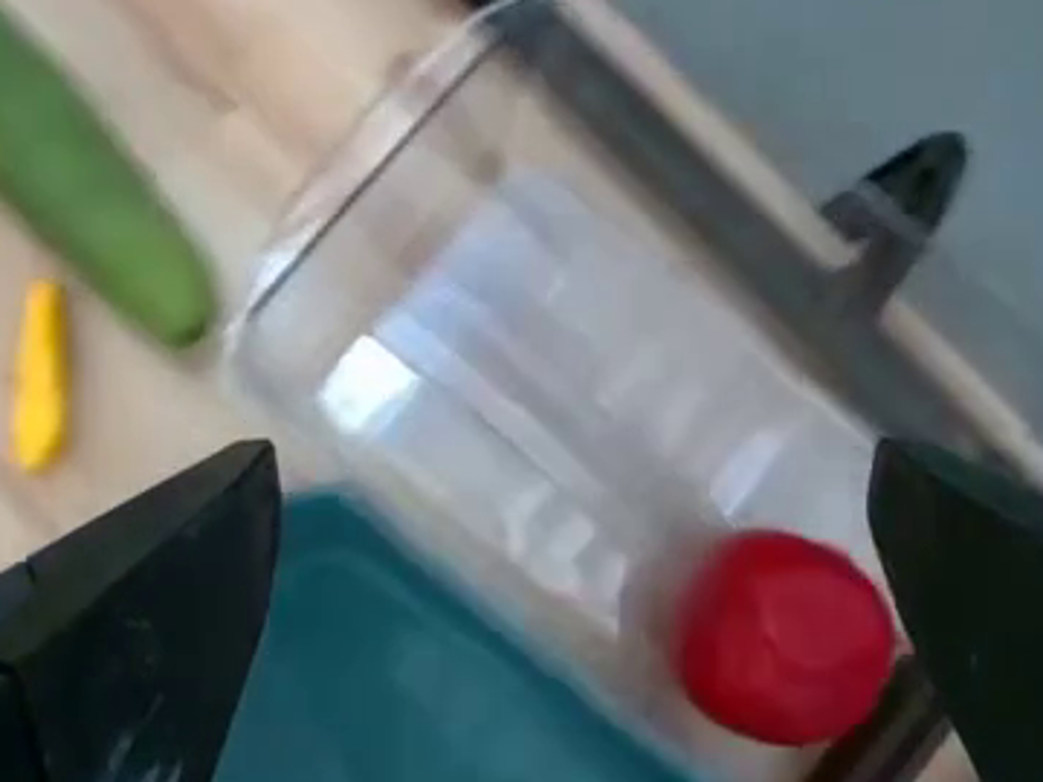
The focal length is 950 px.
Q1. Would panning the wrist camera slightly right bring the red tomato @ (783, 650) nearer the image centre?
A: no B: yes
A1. B

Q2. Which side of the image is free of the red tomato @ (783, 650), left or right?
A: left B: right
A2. A

